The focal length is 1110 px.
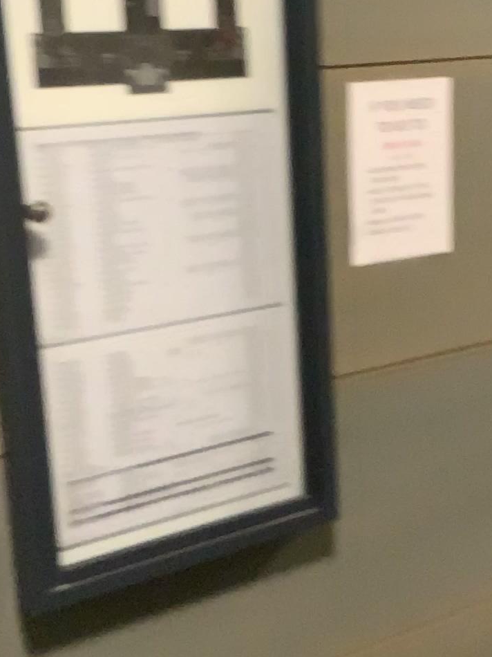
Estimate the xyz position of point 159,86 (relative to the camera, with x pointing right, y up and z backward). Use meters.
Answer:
(-0.12, 0.35, -1.58)

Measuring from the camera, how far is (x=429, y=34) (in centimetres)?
181

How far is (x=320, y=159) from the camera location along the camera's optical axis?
5.55 ft

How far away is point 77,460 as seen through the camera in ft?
5.32

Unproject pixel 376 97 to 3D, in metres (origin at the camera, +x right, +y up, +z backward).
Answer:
(0.21, 0.37, -1.78)

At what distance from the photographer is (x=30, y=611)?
5.29 ft

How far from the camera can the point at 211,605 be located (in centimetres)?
179

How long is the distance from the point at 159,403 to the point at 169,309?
142mm

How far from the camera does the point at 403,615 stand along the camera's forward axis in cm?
202

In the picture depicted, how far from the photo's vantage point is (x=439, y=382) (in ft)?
6.42

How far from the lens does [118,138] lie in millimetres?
1562

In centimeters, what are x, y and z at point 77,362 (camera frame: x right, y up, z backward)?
(-24, -5, -159)

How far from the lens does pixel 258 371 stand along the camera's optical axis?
1759 millimetres
